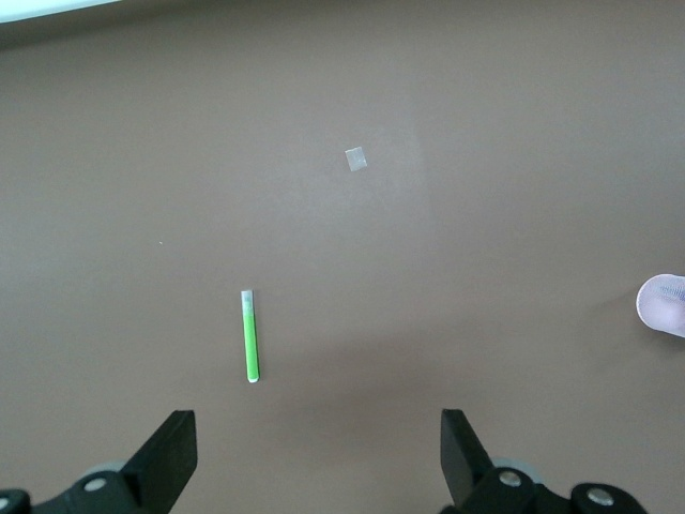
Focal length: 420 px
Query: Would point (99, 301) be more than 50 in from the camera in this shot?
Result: No.
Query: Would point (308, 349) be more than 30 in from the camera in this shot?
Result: No.
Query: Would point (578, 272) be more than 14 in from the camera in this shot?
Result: Yes.
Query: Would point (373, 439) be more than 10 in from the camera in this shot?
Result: Yes.
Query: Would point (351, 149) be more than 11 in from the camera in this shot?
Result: Yes.
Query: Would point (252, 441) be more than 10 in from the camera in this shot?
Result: Yes.
